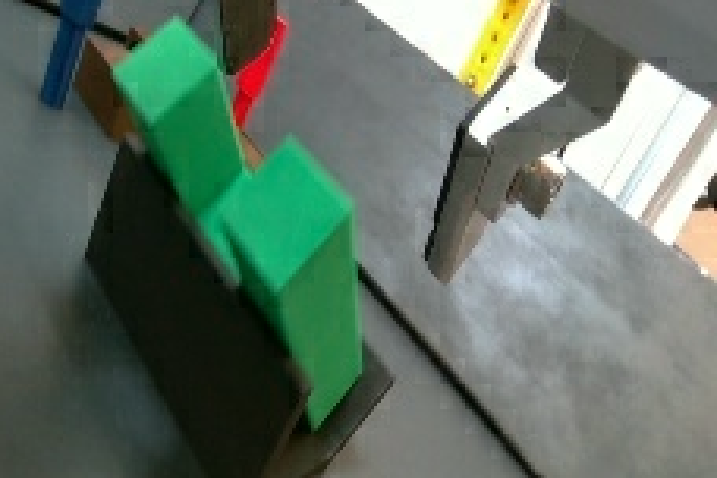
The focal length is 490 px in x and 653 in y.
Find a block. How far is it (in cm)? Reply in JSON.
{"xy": [290, 231], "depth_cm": 14.3}
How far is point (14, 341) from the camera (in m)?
0.170
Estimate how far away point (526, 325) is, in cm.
37.1
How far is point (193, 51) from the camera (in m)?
0.181
